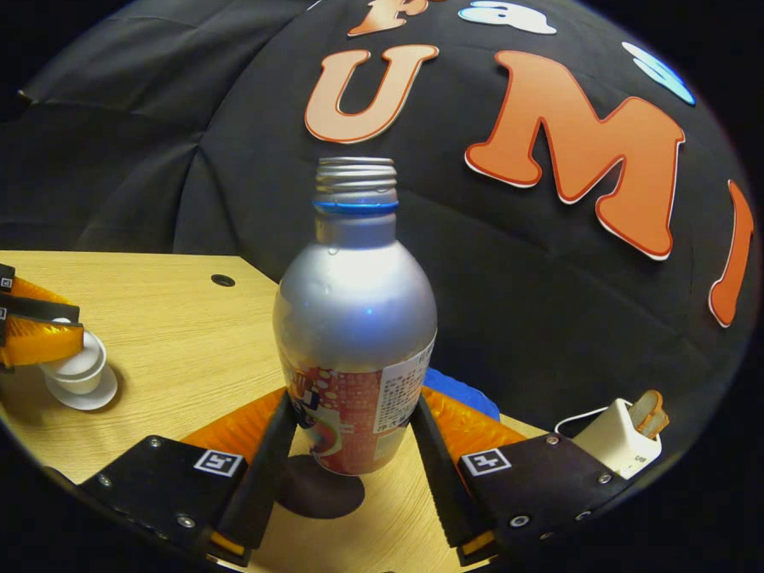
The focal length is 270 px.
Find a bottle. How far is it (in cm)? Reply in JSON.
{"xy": [353, 310], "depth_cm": 7.4}
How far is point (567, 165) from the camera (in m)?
0.259
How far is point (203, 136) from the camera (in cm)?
60.7
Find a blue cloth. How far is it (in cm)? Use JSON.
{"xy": [445, 384], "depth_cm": 36.6}
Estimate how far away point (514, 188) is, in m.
0.310
